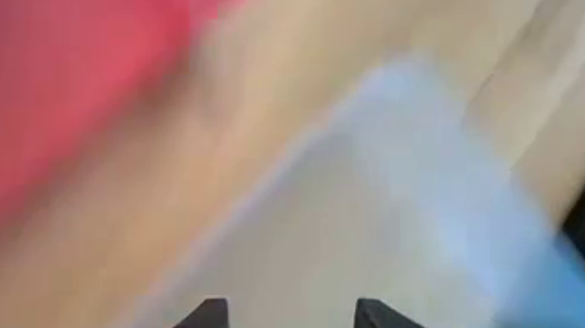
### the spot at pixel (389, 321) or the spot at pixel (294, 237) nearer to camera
Checking the spot at pixel (389, 321) against the spot at pixel (294, 237), the one with less depth is the spot at pixel (389, 321).

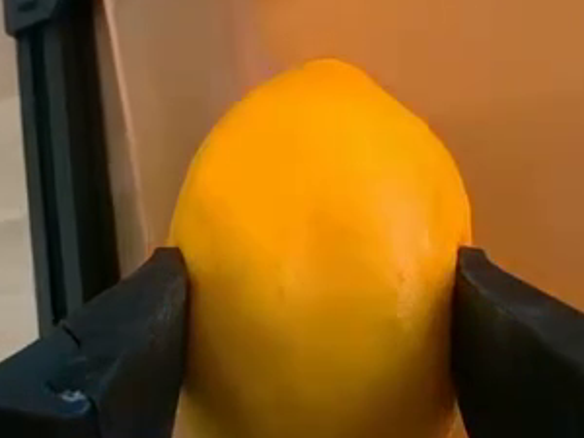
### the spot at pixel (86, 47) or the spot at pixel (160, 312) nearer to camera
Checking the spot at pixel (86, 47) against the spot at pixel (160, 312), the one with less depth is the spot at pixel (160, 312).

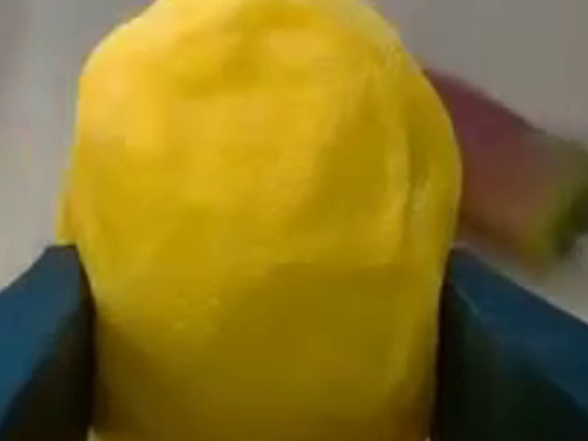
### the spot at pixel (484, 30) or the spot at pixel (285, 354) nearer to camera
Checking the spot at pixel (484, 30) against the spot at pixel (285, 354), the one with less depth is the spot at pixel (285, 354).

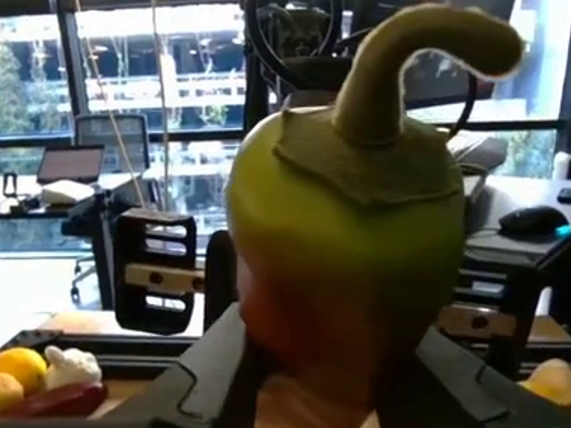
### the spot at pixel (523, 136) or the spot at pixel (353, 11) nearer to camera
Checking the spot at pixel (523, 136) against the spot at pixel (353, 11), the one with less depth is the spot at pixel (353, 11).

